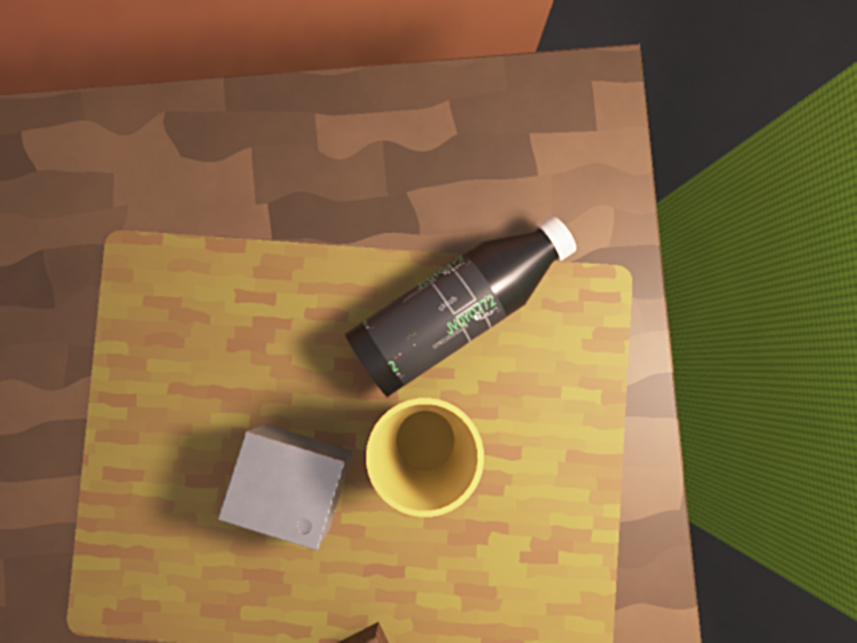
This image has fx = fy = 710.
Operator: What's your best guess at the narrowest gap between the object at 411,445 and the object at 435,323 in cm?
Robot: Approximately 1.4 cm
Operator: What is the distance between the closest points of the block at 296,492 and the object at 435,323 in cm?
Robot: Approximately 4.8 cm
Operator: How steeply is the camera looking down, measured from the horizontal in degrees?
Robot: Approximately 86°
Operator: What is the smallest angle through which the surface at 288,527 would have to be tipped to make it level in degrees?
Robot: Approximately 0°
